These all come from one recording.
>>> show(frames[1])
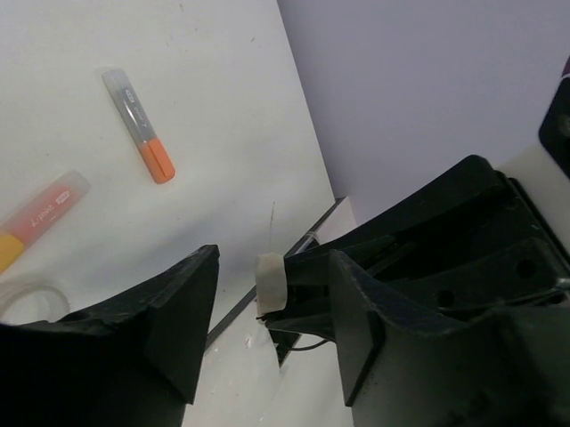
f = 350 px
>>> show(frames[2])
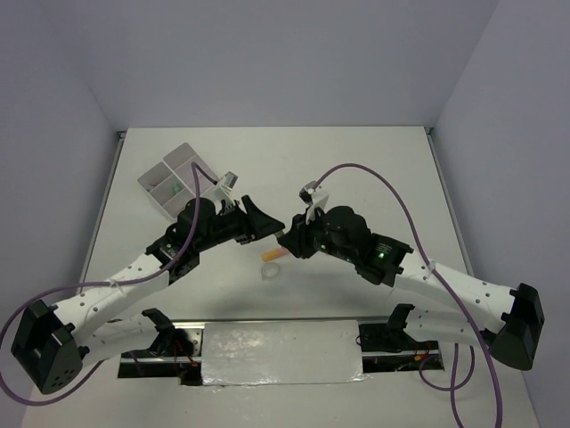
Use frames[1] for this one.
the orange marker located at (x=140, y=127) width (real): 2.2 cm
